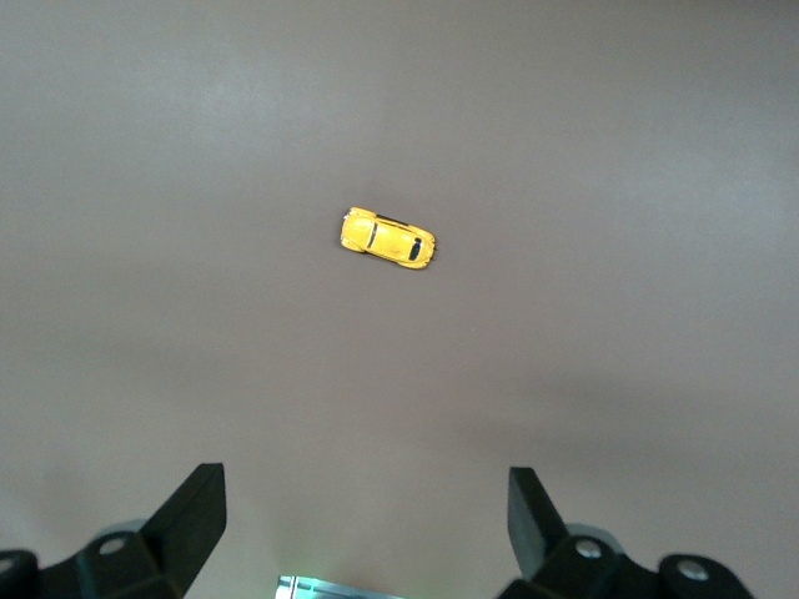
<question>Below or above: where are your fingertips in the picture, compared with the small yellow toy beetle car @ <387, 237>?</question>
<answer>The fingertips appear below the small yellow toy beetle car @ <387, 237> in the picture.</answer>
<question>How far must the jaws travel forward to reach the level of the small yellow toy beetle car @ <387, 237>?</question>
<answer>Roughly 383 millimetres ahead of the tips.</answer>
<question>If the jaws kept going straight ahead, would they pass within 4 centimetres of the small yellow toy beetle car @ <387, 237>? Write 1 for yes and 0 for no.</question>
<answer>0</answer>
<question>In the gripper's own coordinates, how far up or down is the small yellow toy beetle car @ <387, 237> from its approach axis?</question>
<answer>You'd move 86 millimetres up.</answer>
